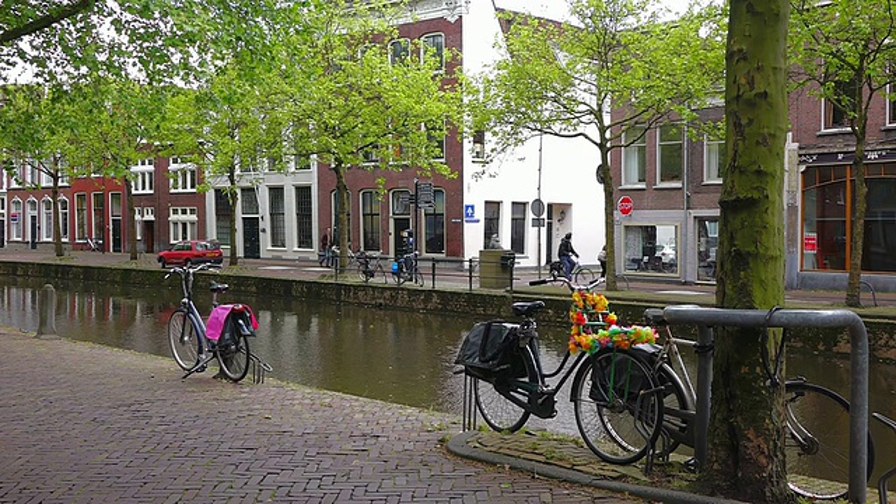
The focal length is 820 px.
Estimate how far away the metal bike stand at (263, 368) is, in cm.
973.4
